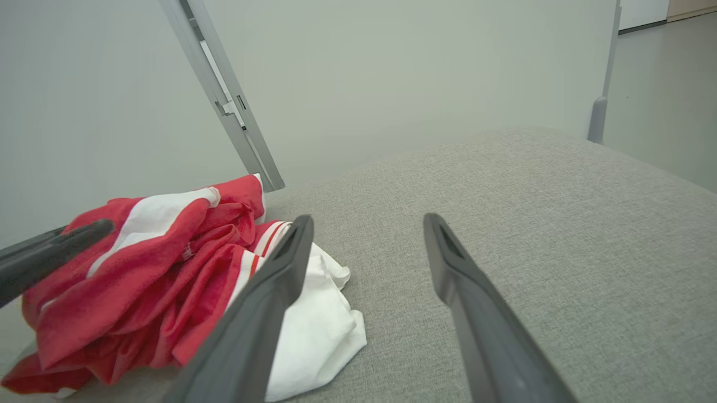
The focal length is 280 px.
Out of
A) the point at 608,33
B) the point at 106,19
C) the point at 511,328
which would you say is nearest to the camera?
the point at 511,328

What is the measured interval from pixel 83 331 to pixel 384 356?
7.44 inches

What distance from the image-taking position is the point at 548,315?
182mm

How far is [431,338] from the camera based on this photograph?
19.1cm

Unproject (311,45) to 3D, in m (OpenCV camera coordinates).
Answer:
(-0.107, -0.351, 0.622)

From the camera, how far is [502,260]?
0.23m

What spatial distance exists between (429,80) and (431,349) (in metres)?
0.65

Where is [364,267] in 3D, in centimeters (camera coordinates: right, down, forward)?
(0.5, 6.2, 25.6)

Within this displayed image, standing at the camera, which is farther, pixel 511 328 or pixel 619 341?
pixel 619 341

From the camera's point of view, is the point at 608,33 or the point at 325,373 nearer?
the point at 325,373

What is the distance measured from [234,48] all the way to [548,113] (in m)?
0.82

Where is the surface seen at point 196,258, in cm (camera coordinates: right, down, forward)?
(-11.7, 4.2, 19.9)

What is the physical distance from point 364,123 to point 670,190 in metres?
0.58

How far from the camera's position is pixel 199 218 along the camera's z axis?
0.662 ft

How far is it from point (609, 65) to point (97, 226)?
41.82 inches

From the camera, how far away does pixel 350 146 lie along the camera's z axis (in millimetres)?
747

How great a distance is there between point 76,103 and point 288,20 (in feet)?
1.76

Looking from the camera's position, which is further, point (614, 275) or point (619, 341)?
point (614, 275)

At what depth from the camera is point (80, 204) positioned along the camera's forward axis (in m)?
0.73

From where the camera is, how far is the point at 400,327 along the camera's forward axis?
0.666 ft

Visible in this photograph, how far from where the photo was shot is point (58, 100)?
0.61 metres

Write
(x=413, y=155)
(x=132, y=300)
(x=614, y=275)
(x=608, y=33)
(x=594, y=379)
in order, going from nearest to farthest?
(x=594, y=379) → (x=132, y=300) → (x=614, y=275) → (x=413, y=155) → (x=608, y=33)

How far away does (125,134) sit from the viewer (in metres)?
0.67
